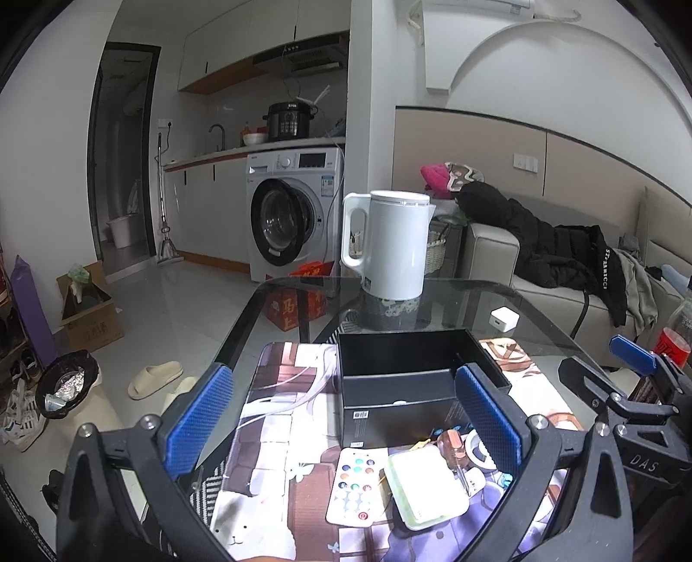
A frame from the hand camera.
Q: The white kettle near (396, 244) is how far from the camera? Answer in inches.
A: 20.6 in
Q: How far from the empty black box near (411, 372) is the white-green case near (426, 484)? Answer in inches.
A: 7.2 in
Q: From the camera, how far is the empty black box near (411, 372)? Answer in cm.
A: 34.0 cm
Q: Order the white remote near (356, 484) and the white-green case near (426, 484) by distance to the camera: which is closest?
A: The white-green case
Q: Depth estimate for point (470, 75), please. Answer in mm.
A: 1171 mm
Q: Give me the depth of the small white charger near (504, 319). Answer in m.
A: 0.447 m
